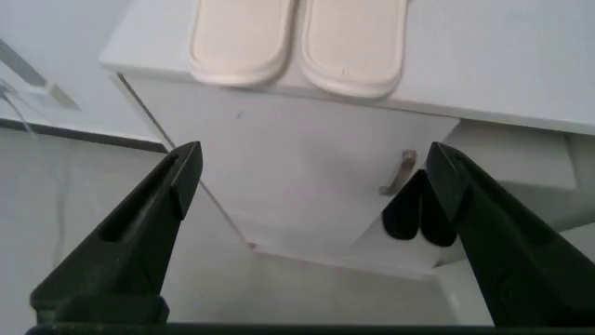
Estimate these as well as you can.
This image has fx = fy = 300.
the spot at pixel x=413, y=49 / the spot at pixel x=290, y=257 distance (centimetres) ... 66
depth difference (the spot at pixel x=290, y=257 farther than the spot at pixel x=413, y=49) (centimetres) ... 56
the spot at pixel x=577, y=125 observed depth (centimetres) ... 22
the spot at pixel x=373, y=318 camera depth (centimetres) ... 75
